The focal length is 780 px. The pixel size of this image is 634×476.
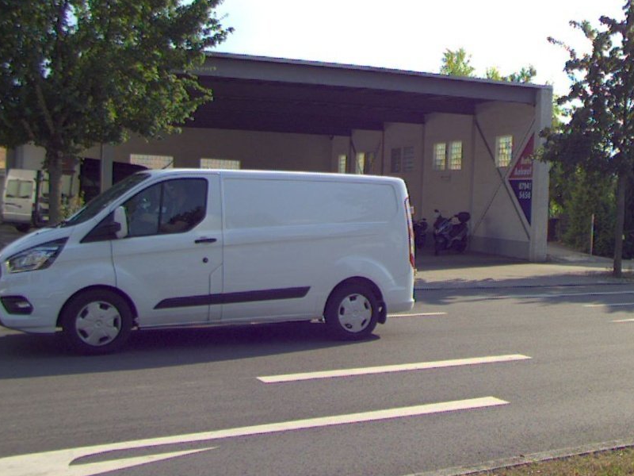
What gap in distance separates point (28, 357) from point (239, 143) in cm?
3205

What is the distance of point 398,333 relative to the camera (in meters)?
9.42

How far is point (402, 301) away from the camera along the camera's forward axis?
976cm

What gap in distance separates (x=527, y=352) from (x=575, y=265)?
43.5 feet

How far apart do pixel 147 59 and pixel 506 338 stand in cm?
883

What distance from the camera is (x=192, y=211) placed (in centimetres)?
873

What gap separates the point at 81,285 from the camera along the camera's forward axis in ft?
27.9

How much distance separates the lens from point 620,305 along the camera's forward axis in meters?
12.5

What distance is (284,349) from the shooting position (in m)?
9.02

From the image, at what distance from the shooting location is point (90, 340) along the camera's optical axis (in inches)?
346

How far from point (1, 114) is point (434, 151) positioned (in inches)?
746

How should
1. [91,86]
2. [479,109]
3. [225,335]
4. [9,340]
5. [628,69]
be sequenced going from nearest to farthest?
[9,340], [225,335], [91,86], [628,69], [479,109]

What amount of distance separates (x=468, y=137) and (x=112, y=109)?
50.4 feet

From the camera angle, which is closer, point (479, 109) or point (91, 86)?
point (91, 86)

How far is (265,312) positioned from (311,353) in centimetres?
107

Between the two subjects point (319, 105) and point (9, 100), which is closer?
point (9, 100)

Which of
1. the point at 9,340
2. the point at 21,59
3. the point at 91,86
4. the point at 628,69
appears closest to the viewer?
the point at 9,340

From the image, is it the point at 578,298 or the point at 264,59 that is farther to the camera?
the point at 264,59

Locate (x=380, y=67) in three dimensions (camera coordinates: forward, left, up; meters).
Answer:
(20.81, -1.75, 4.40)

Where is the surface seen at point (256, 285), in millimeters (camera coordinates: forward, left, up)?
(8984, 667, -518)

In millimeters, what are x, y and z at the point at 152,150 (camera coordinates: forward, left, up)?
(38215, 7773, 4024)

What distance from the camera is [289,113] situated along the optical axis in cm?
3279

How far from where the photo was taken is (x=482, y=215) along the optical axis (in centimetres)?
2632
